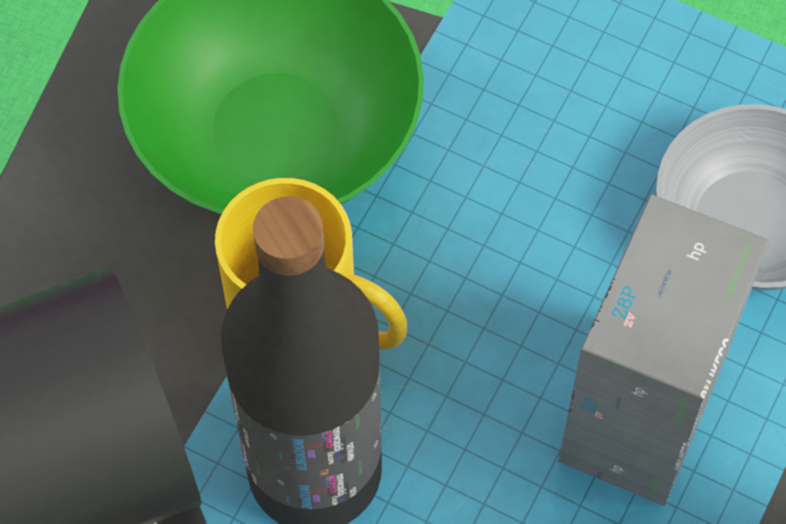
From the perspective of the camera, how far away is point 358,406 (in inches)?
38.67

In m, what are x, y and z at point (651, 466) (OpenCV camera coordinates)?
(0.139, 0.110, 1.082)

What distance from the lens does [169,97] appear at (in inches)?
47.97

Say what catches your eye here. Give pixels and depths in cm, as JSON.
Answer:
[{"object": "bottle", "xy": [304, 375], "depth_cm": 93.8}]

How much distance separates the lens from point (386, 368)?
1.162 metres

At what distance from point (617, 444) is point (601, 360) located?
99mm

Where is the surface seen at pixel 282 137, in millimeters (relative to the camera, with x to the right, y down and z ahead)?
(-67, -76, 1224)

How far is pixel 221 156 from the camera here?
1218 millimetres

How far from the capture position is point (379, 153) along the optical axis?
1194 mm

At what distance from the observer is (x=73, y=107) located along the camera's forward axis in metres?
1.239

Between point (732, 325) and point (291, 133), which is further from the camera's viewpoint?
point (291, 133)

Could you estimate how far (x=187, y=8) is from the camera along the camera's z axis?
4.003 feet

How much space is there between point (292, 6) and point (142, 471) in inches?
19.56

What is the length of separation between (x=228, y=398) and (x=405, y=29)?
0.796ft

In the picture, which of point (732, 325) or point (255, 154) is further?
point (255, 154)

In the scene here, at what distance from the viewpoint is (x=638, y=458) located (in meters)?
1.080

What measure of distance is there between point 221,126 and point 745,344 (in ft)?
1.117

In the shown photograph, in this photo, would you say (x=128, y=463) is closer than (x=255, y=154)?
Yes
